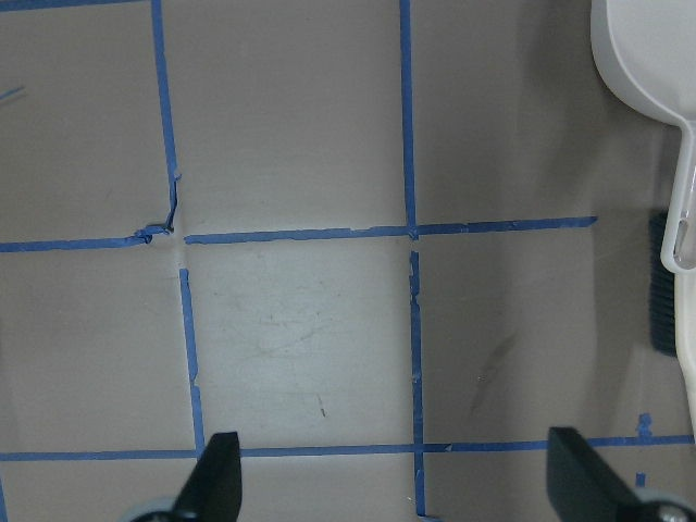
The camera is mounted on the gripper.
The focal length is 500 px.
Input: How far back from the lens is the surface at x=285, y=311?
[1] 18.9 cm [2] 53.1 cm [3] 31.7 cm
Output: 2
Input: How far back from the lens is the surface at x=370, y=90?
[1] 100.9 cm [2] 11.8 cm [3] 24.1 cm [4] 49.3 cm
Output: 4
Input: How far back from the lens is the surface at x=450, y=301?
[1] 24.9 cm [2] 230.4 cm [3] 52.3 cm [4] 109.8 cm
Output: 3
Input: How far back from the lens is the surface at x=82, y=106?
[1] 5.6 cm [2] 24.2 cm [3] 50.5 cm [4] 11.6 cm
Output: 3
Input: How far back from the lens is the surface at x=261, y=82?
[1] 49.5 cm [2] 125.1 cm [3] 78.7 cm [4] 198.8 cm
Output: 1
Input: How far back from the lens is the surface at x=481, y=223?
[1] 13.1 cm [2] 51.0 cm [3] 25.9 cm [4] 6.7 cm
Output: 2
